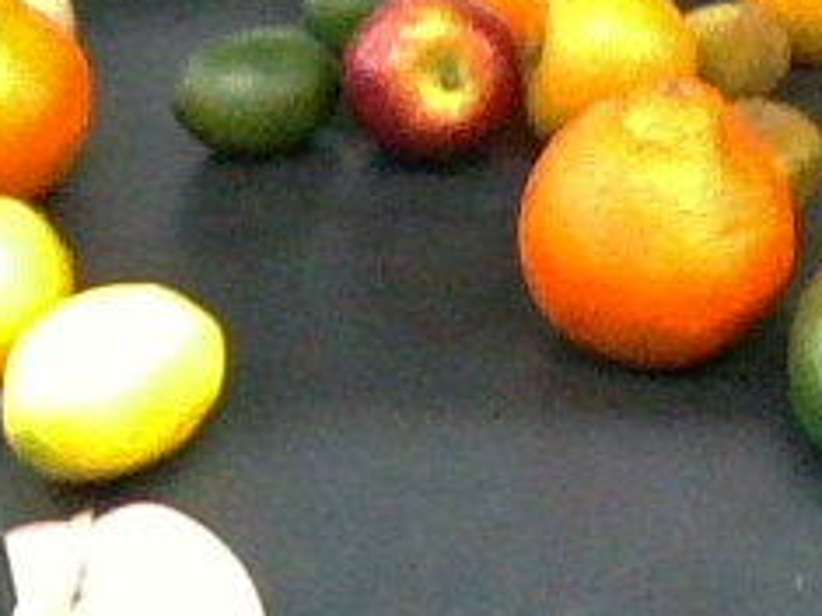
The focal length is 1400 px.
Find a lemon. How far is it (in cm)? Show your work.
Position in the image: (117, 376)
Edges: (5, 381), (222, 381)
Size in pixels = 222 - 5 = 217 px
Physical size ≈ 7.2 cm
Depth = focal length × physical size / size in pixels = 1400 × 7.2 / 217 = 46.5 cm
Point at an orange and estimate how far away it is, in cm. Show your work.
Position in the image: (652, 218)
Edges: (551, 319), (761, 140)
Size in pixels = √((761 - 551)² + (319 - 140)²) = 276 px
Physical size ≈ 10.5 cm
Depth = focal length × physical size / size in pixels = 1400 × 10.5 / 276 = 53.3 cm
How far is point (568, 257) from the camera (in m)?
0.51
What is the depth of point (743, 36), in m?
0.71
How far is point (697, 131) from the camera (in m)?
0.52
